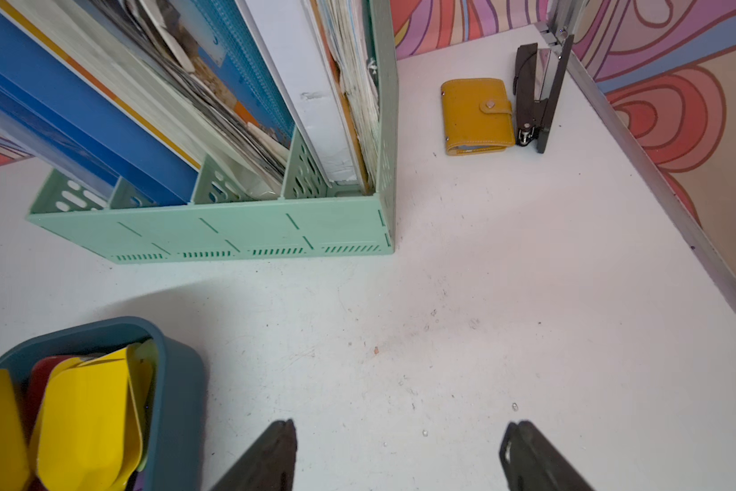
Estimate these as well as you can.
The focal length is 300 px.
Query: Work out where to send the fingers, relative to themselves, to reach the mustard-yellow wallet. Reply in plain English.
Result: 8.4 centimetres right, 9.0 centimetres up and 36.4 centimetres forward in the hand's frame.
